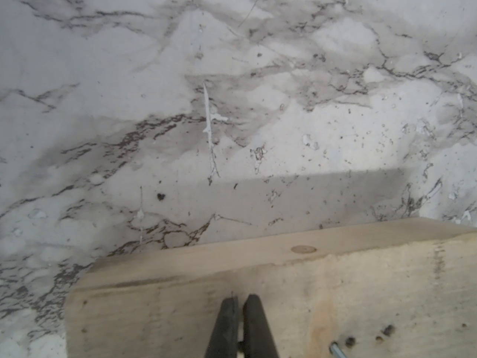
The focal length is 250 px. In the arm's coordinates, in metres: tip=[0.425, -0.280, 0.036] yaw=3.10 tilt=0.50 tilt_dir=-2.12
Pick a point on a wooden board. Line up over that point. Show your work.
Wooden board: pixel (404, 274)
Going straight down, the gripper lands at: (221, 274)
Offset right in the picture ≈ 0.068 m
Offset up in the picture ≈ 0.009 m
Picture right, in the arm's axes = (cos(yaw), sin(yaw)) = (cos(3.10), sin(3.10)) = (-0.999, 0.042)
Picture up, in the arm's axes = (-sin(yaw), cos(yaw)) = (-0.042, -0.999)
Move = offset right * picture right + offset up * picture up = 0.068 * (-0.999, 0.042) + 0.009 * (-0.042, -0.999) = (-0.068, -0.006) m
Goal = tip + move = (0.425, -0.280) + (-0.068, -0.006) = (0.357, -0.286) m
Length of the move = sqrt((-0.068)^2 + (-0.006)^2) = 0.068 m
Lined up already (within 0.02 m)? 0.068 >= 0.02, so no
